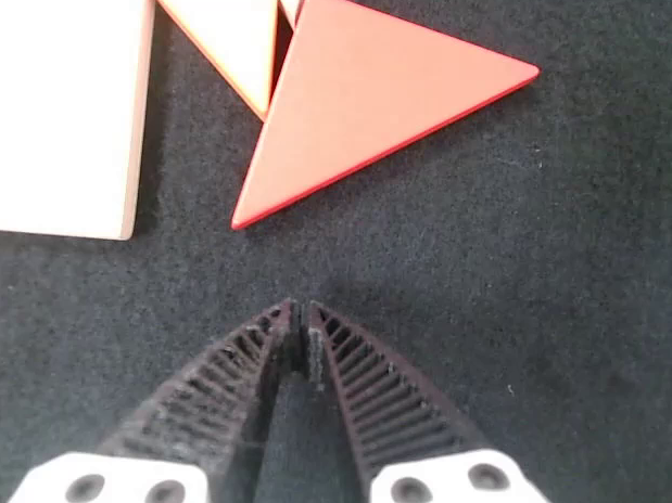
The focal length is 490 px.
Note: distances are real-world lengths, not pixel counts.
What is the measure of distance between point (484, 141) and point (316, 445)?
0.099 meters

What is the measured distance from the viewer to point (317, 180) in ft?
0.444

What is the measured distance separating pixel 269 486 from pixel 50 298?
0.079 m

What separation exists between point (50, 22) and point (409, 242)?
0.117 metres

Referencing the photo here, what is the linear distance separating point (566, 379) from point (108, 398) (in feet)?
0.419

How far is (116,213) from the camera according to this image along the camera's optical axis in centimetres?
13.3

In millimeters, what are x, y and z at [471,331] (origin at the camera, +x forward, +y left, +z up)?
(141, -39, -23)

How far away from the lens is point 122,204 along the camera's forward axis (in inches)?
5.23

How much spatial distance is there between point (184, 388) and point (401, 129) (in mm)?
88

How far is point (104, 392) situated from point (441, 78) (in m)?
0.127

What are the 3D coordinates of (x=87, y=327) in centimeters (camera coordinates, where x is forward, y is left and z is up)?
(13.5, 6.8, -2.1)

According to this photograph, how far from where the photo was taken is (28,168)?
13.2 cm

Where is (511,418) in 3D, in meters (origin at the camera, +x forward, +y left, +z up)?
(0.141, -0.050, -0.047)

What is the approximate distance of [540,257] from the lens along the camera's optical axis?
143mm

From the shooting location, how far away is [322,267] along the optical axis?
140 millimetres

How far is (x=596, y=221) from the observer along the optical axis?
14.5cm

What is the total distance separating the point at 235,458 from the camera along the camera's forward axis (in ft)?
0.273

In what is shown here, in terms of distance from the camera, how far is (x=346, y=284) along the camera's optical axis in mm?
140
